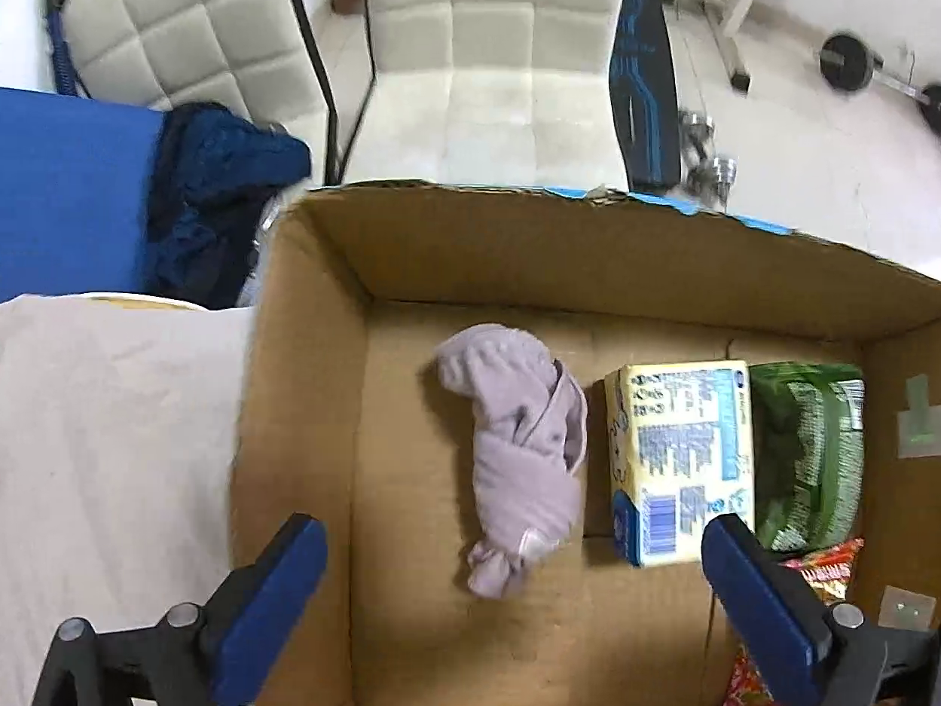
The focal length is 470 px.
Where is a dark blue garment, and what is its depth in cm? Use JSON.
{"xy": [222, 187], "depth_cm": 48.4}
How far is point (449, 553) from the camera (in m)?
0.211
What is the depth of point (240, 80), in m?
0.482
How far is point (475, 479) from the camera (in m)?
0.188
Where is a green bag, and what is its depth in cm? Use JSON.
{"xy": [814, 453], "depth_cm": 18.5}
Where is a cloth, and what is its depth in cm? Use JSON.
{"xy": [520, 453], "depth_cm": 18.3}
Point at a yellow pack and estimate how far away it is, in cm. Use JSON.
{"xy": [682, 458], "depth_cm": 18.5}
